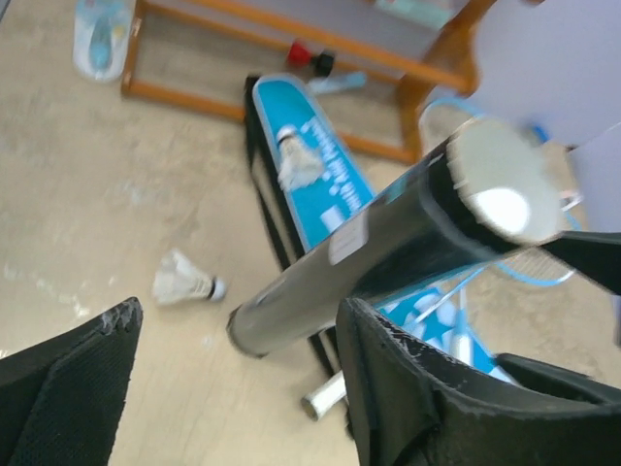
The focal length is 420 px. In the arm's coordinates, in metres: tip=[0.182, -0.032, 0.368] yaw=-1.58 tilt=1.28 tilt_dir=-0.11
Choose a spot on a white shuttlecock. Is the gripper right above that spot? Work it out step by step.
White shuttlecock: at (302, 169)
Spot straight below the gripper: (153, 388)
Error right in the image ≈ 0.158 m
Error up in the image ≈ 0.281 m
Image right, in the arm's axes = (cos(yaw), sin(yaw)) = (cos(-1.58), sin(-1.58)) = (-0.009, -1.000)
Image up, in the arm's axes = (-sin(yaw), cos(yaw)) = (1.000, -0.009)
Move = error right · image right + error up · image up = 0.158 · (-0.009, -1.000) + 0.281 · (1.000, -0.009) = (0.280, -0.161) m
New position = tip + move = (0.182, -0.032) + (0.280, -0.161) = (0.462, -0.193) m
Length of the move = √(0.280² + (-0.161)²) = 0.323 m
Lined up (within 0.02 m)? 0.323 ≥ 0.02, so no
